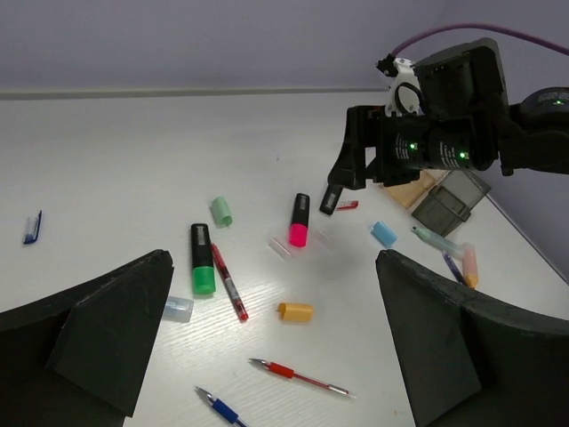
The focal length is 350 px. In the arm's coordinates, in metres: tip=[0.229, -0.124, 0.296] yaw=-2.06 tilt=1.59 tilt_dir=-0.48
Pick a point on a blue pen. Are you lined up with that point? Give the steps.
Blue pen: at (218, 405)
Where the gripper would land, going straight down: (201, 405)
Error right in the image ≈ 0.017 m
Error up in the image ≈ 0.000 m
Image right, in the arm's axes = (cos(yaw), sin(yaw)) = (cos(-2.06), sin(-2.06)) = (-0.470, -0.883)
Image up, in the arm's axes = (-sin(yaw), cos(yaw)) = (0.883, -0.470)
Move = error right × image right + error up × image up = 0.017 × (-0.470, -0.883) + 0.000 × (0.883, -0.470) = (-0.008, -0.015) m
Goal = tip + move = (0.229, -0.124) + (-0.008, -0.015) = (0.221, -0.139) m
Distance to move = √((-0.008)² + (-0.015)²) = 0.017 m
Lined up (within 0.02 m)? 0.017 < 0.02, so yes
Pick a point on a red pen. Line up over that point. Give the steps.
Red pen: at (234, 295)
Where the gripper would land, going straight down: (201, 405)
Error right in the image ≈ 0.021 m
Error up in the image ≈ 0.126 m
Image right, in the arm's axes = (cos(yaw), sin(yaw)) = (cos(-2.06), sin(-2.06)) = (-0.470, -0.883)
Image up, in the arm's axes = (-sin(yaw), cos(yaw)) = (0.883, -0.470)
Move = error right × image right + error up × image up = 0.021 × (-0.470, -0.883) + 0.126 × (0.883, -0.470) = (0.101, -0.078) m
Goal = tip + move = (0.229, -0.124) + (0.101, -0.078) = (0.330, -0.202) m
Distance to move = √(0.101² + (-0.078)²) = 0.128 m
Lined up before the move (within 0.02 m)? 0.128 ≥ 0.02, so no
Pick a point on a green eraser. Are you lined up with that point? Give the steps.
Green eraser: at (220, 209)
Where the gripper would land, going straight down: (201, 405)
Error right in the image ≈ -0.013 m, ignoring height (the point only appears right of the landing spot because of the viewpoint)
Error up in the image ≈ 0.250 m
Image right, in the arm's axes = (cos(yaw), sin(yaw)) = (cos(-2.06), sin(-2.06)) = (-0.470, -0.883)
Image up, in the arm's axes = (-sin(yaw), cos(yaw)) = (0.883, -0.470)
Move = error right × image right + error up × image up = -0.013 × (-0.470, -0.883) + 0.250 × (0.883, -0.470) = (0.227, -0.106) m
Goal = tip + move = (0.229, -0.124) + (0.227, -0.106) = (0.456, -0.230) m
Distance to move = √(0.227² + (-0.106)²) = 0.251 m
Lined up (within 0.02 m)? 0.251 ≥ 0.02, so no
